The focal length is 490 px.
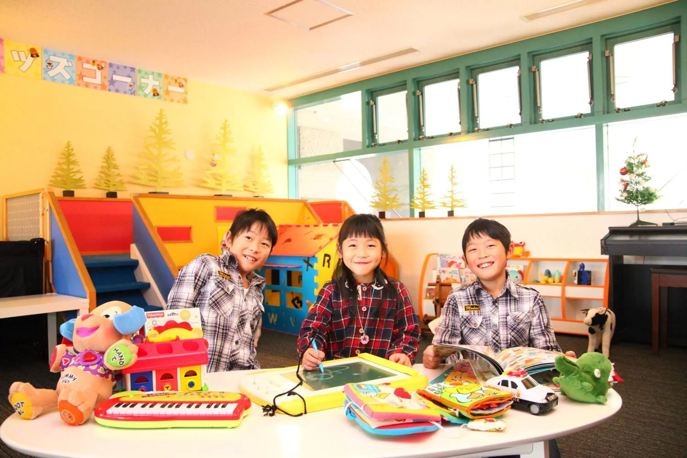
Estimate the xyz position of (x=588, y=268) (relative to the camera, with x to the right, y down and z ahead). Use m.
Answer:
(2.17, 0.35, 4.37)

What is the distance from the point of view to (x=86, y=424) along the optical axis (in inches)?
35.8

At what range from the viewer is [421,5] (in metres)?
4.13

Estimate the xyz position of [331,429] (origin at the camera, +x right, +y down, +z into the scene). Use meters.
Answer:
(-0.02, 0.35, 0.87)

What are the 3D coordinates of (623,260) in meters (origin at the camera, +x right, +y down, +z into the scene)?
(2.32, 0.26, 4.09)

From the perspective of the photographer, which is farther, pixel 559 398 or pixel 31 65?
pixel 31 65

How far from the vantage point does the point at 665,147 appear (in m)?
4.30

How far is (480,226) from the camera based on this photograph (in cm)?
154

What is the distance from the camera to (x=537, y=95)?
4.97 metres

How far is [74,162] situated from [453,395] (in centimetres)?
514

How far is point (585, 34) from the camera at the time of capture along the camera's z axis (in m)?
4.59

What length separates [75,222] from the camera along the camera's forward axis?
4695 millimetres

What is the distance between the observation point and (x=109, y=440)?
2.74 ft

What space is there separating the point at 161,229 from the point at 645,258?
13.2 feet

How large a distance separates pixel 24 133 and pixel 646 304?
5.91 metres

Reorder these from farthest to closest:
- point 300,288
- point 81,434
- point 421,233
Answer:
point 421,233
point 300,288
point 81,434

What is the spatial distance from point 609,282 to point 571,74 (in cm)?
217

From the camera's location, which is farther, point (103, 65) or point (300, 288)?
point (103, 65)

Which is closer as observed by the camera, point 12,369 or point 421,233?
point 12,369

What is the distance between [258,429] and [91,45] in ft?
16.9

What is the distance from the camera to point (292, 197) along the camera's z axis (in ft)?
23.3

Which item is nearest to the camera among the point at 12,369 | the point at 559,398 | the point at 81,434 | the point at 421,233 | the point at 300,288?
the point at 81,434

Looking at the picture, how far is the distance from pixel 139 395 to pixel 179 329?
0.68ft
